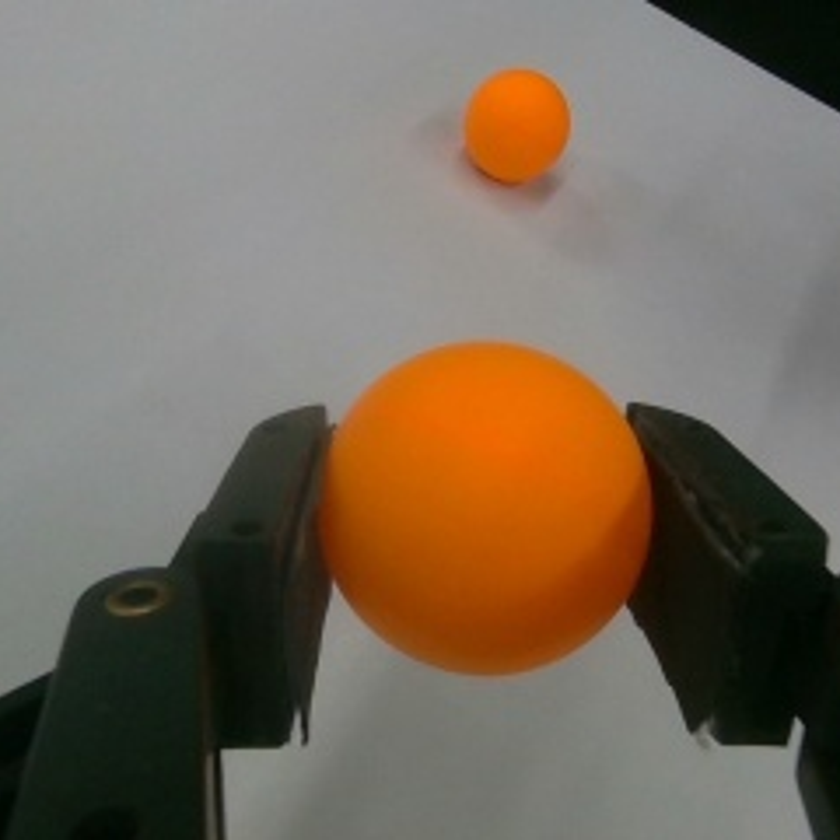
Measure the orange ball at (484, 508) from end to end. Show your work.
Real span ~ 3.4 cm
Edges: (484, 344), (484, 673)
Span in pixels = 673 - 344 = 329 px
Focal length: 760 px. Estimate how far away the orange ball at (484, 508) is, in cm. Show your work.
Depth = focal length * real span / span in pixels = 760 * 3.4 / 329 = 7.9 cm
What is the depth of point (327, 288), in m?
0.24
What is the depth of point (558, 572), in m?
0.07
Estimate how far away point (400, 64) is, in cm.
32.6
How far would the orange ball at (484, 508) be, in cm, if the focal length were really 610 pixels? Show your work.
Depth = focal length * real span / span in pixels = 610 * 3.4 / 329 = 6.3 cm
